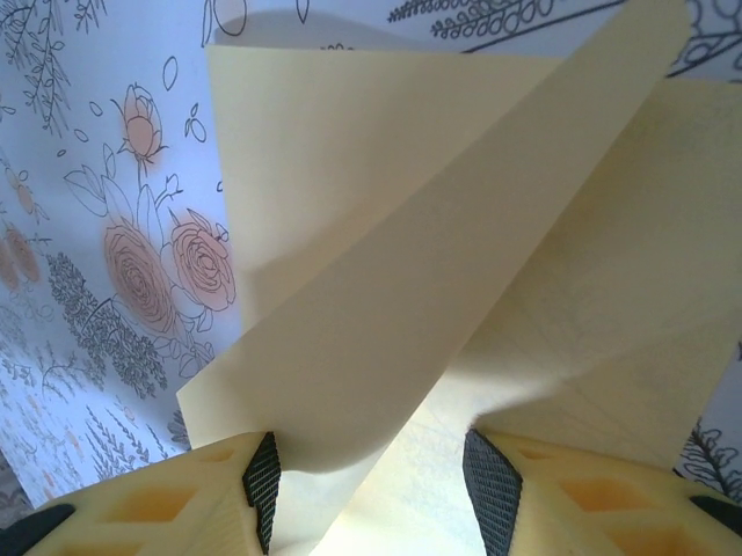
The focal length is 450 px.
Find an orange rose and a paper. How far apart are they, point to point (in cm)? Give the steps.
Orange rose: at (140, 280), depth ≈ 15.0 cm
Paper: at (446, 203), depth ≈ 6.8 cm
Difference across the image ≈ 8.9 cm
Depth difference = 15.0 − 6.8 = 8.2 cm
Straight-line distance = √(difference across the image² + depth difference²) = √(8.9² + 8.2²) = 12.1 cm
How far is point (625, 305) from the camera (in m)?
0.065
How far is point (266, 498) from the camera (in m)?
0.084
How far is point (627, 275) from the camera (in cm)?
6.3
